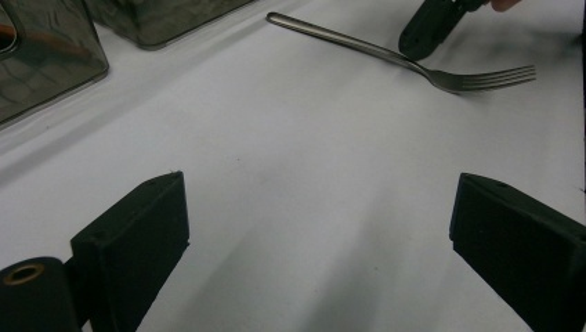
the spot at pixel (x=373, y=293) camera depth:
12 cm
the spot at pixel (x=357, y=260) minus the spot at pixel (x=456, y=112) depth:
-7 cm
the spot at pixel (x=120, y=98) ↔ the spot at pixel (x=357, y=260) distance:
15 cm
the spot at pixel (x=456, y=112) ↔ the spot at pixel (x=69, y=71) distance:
23 cm
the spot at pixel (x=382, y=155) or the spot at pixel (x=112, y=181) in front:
the spot at pixel (x=112, y=181)
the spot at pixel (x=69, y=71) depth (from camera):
16 cm
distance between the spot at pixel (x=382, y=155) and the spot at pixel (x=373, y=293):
8 cm
